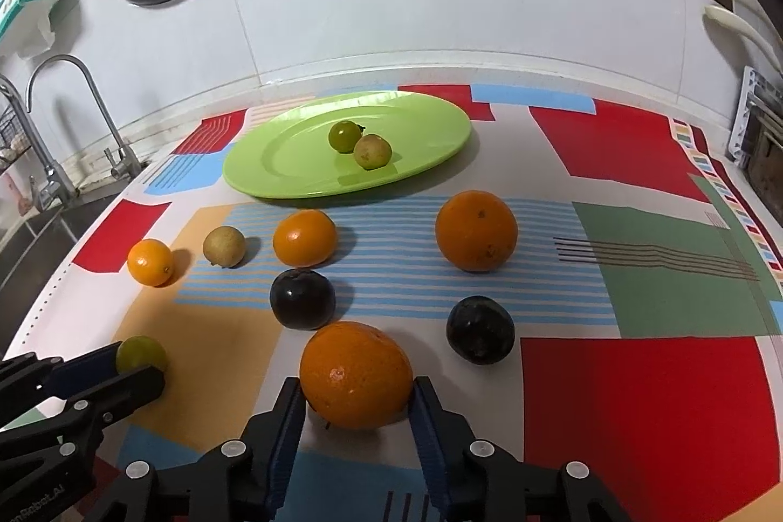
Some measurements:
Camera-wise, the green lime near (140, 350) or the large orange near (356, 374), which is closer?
The large orange
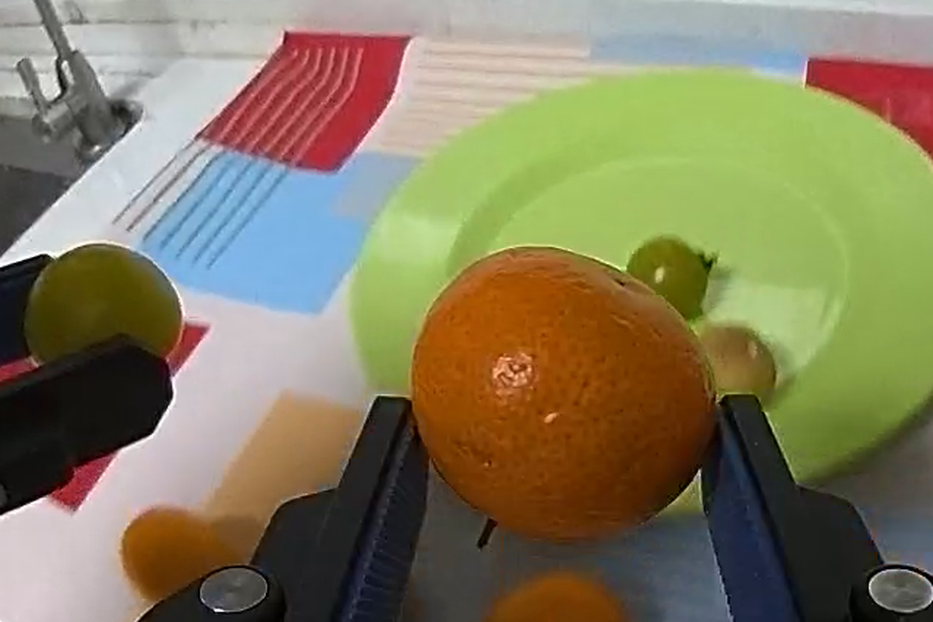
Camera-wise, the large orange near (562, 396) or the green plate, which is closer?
The large orange
